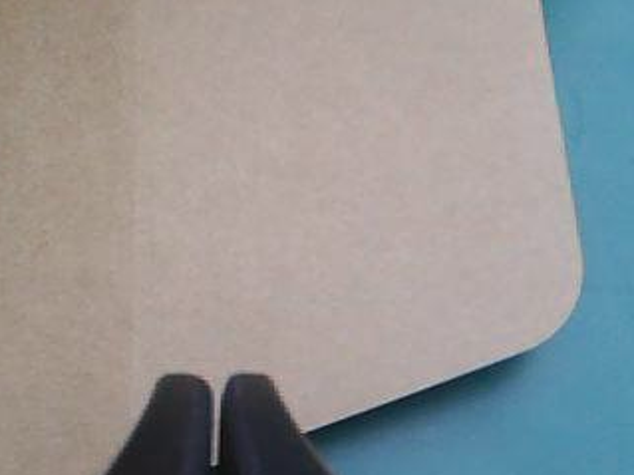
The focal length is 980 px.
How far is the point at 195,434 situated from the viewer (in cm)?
10.0

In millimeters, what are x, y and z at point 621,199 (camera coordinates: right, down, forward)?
(73, -9, 248)

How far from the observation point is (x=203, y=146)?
246mm

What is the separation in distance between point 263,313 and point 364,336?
24 mm

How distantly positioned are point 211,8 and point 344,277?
0.271 feet

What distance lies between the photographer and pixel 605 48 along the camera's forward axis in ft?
0.862

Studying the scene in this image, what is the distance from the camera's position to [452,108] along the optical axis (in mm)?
254

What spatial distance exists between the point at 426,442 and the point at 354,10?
113 mm

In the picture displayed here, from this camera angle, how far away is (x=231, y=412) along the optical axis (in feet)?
0.349

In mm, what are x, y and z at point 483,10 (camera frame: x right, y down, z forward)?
(44, -60, 265)

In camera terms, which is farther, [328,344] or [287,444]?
[328,344]

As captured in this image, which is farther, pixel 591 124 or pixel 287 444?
pixel 591 124

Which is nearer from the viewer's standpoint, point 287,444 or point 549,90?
point 287,444

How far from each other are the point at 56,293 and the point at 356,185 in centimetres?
7.8

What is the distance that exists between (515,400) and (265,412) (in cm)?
13.3

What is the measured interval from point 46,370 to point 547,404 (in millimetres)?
113

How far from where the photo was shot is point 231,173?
244mm

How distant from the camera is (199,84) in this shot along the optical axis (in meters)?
0.252

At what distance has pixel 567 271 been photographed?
0.788 ft

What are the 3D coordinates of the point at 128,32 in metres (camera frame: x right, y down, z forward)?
(-0.050, -0.055, 0.257)

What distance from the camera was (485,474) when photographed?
22.3 centimetres
